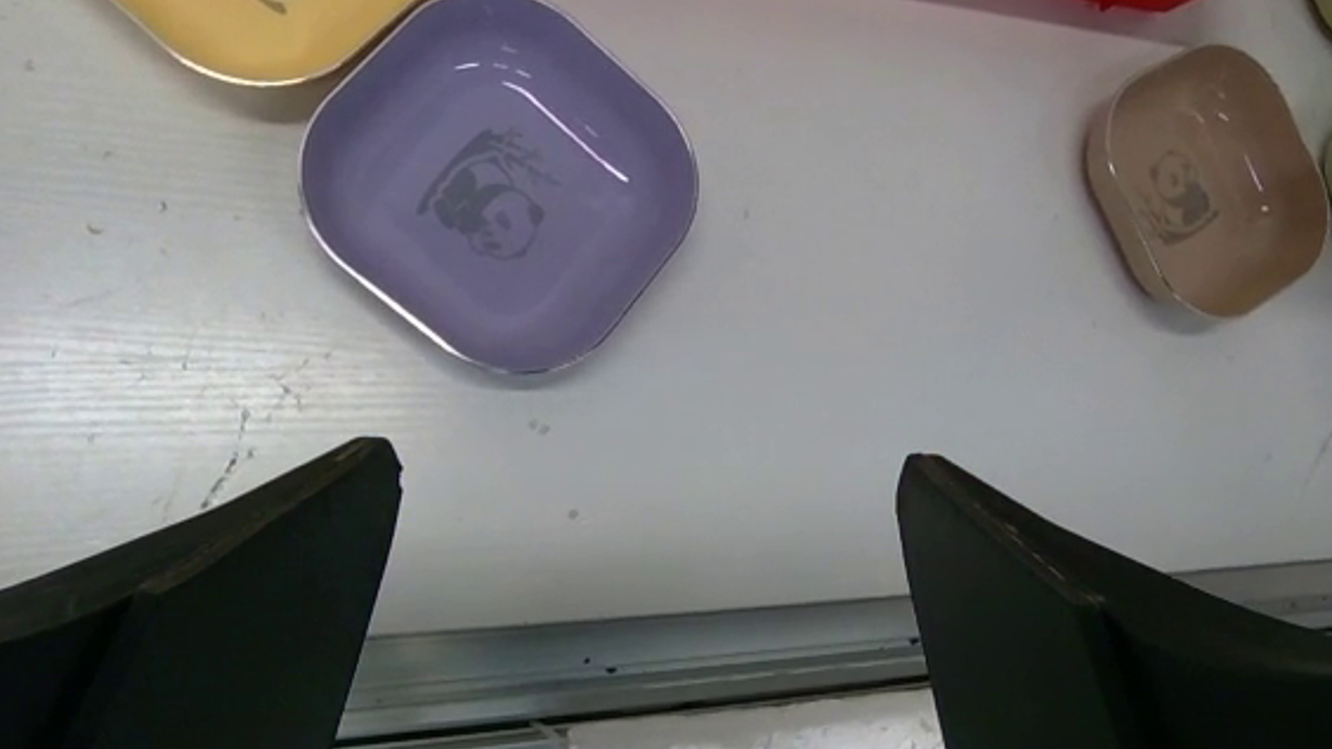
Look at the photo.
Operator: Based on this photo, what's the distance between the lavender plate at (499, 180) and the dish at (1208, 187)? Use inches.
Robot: 16 in
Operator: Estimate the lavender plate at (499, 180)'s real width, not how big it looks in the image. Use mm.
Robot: 144 mm
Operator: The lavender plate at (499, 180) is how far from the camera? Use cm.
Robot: 41 cm
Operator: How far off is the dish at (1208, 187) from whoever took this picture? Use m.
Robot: 0.55 m
